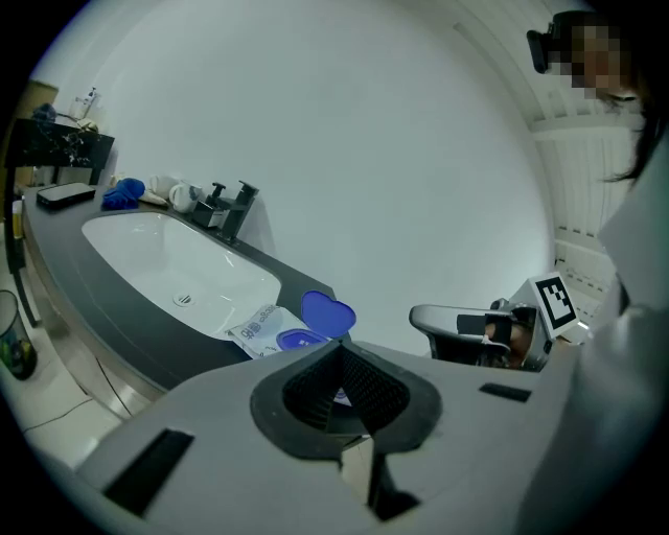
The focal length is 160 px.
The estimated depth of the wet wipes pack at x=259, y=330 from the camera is 7.7 in.
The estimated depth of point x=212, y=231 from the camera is 15.8 in.
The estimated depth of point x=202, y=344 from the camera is 5.6 in.
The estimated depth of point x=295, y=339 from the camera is 8.5 in.
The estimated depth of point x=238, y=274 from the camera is 15.5 in.
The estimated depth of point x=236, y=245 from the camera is 17.5 in.
